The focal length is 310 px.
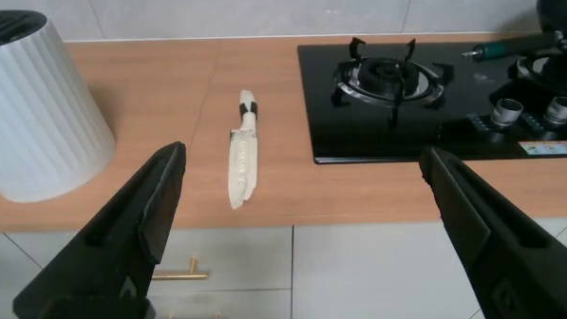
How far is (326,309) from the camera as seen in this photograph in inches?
26.64

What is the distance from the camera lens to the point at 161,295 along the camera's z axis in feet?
1.881

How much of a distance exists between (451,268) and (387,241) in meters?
0.171

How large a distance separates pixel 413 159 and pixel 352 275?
0.764 ft

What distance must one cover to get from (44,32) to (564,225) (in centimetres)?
69.2

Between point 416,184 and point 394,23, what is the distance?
21.87 inches

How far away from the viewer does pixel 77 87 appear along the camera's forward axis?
39.2 cm

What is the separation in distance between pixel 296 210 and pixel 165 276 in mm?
244

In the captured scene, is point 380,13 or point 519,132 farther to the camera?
point 380,13

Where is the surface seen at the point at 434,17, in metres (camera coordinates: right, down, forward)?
(0.391, -0.368, 0.800)

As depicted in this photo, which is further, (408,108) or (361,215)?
(408,108)

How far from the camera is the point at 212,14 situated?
778mm

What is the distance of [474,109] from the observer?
21.92 inches

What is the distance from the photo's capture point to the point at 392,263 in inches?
20.21

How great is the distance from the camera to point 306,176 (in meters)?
0.436

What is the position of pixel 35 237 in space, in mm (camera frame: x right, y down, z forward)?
(-331, 105, 409)

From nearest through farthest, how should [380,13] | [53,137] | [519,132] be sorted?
[53,137] → [519,132] → [380,13]

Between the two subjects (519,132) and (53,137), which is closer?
(53,137)

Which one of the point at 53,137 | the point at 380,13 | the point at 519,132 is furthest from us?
the point at 380,13

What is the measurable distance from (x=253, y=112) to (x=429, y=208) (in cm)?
30.5

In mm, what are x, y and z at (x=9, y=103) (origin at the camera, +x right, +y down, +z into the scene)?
(-287, -58, 322)

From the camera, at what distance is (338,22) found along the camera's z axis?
80.0 centimetres

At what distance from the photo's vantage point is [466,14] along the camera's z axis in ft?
2.615
